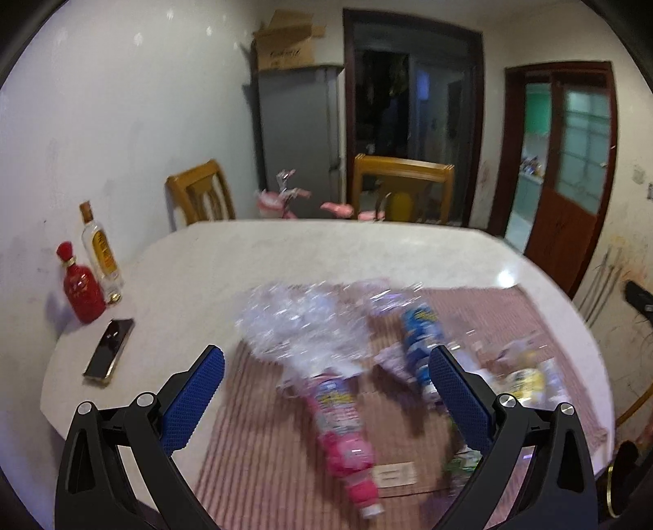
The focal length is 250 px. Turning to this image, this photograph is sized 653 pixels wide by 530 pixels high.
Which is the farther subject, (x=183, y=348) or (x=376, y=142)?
(x=376, y=142)

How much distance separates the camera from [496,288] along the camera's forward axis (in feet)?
1.631

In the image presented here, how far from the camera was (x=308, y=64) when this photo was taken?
1.289 metres

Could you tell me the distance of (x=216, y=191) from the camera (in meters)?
1.159

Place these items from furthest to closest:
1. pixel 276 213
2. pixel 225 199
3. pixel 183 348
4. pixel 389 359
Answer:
pixel 276 213 > pixel 225 199 > pixel 183 348 > pixel 389 359

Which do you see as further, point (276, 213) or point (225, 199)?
point (276, 213)

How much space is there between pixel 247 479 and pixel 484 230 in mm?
3300

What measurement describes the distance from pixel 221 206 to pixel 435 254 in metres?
1.054

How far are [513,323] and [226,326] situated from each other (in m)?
0.563

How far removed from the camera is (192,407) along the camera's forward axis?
7.6cm

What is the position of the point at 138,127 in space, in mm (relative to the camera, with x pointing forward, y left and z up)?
(581, 660, 522)

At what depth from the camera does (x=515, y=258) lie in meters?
0.625

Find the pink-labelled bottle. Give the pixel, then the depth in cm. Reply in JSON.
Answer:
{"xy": [345, 440], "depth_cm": 21.9}

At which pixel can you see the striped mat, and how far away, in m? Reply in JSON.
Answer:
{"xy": [253, 456], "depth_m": 0.235}

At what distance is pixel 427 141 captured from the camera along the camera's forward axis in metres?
2.320

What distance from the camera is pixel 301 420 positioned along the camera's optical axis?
0.281 metres

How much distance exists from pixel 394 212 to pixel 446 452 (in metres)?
0.900

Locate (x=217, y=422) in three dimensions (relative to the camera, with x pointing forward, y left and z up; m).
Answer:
(0.269, 0.143, -0.195)

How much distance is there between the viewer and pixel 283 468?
0.226 metres
